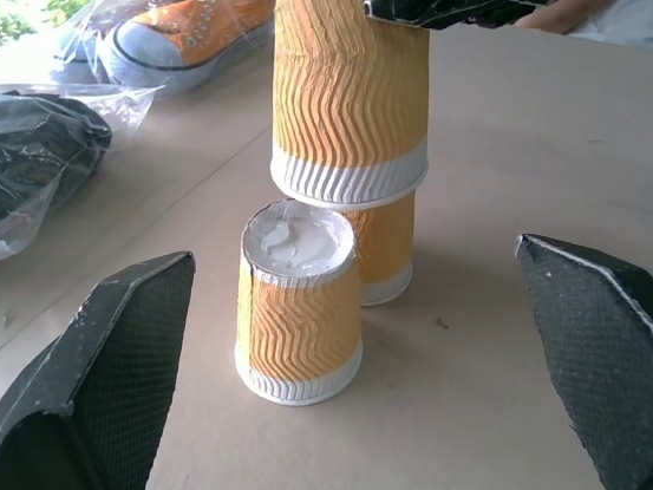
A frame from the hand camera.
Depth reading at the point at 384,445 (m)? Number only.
0.217

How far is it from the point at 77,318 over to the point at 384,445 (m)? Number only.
0.183

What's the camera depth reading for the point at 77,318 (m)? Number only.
0.067

